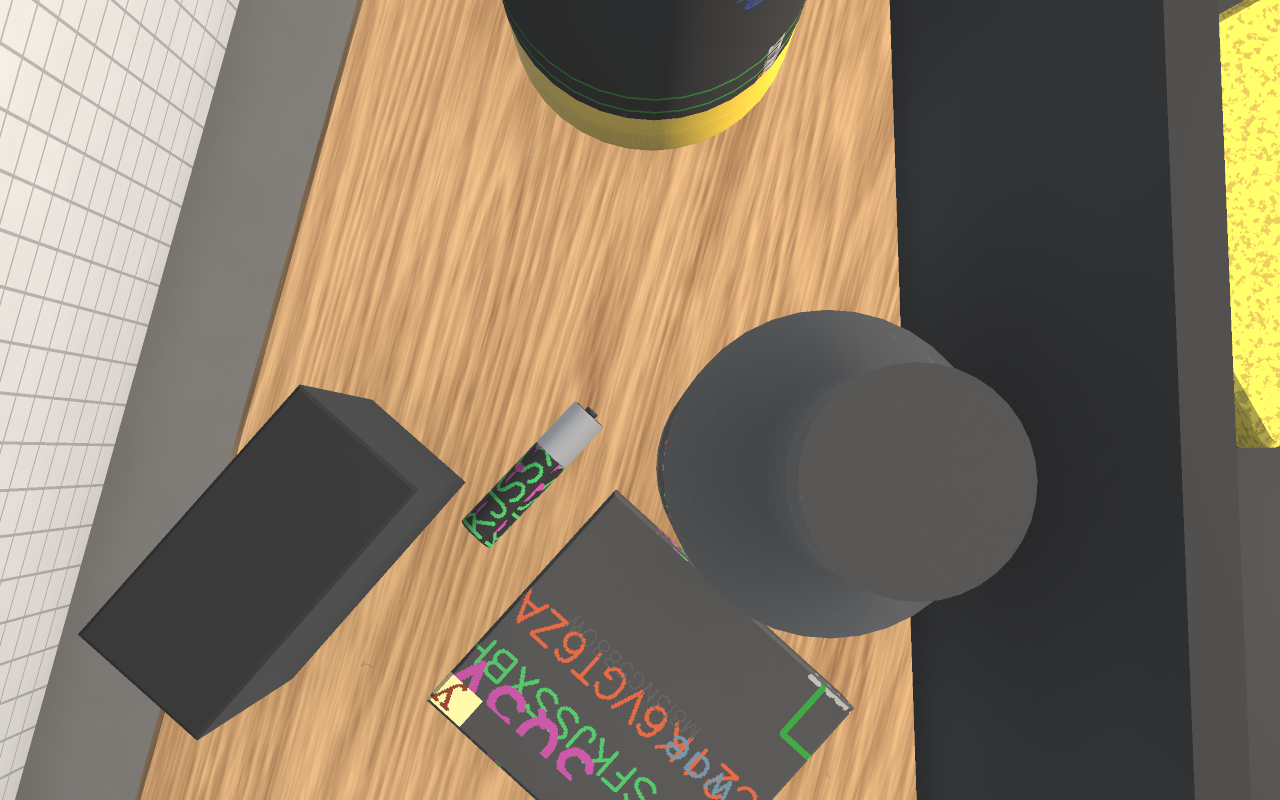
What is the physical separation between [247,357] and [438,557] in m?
0.88

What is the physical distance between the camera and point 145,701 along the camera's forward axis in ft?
4.12

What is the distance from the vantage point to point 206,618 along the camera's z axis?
0.34 metres

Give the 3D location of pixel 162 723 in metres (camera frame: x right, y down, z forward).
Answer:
(-0.127, 0.086, 0.430)

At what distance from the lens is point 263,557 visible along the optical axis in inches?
13.28

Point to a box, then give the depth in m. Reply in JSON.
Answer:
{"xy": [271, 557], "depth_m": 0.337}

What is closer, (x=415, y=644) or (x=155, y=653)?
(x=155, y=653)

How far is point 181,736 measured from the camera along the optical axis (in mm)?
430

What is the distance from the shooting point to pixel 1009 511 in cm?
20.2

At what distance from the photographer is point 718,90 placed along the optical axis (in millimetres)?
378

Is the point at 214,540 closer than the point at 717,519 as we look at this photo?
No

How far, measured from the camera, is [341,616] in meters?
0.41

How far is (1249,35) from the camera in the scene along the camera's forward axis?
0.41 meters

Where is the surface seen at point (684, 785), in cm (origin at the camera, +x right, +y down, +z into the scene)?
(1.1, 9.7, 40.5)

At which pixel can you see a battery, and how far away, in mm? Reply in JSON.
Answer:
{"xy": [532, 474], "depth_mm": 422}

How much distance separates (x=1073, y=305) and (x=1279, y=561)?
202mm

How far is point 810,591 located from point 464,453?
0.18 meters

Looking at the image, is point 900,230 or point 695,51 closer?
point 695,51

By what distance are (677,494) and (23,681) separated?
1.04 metres
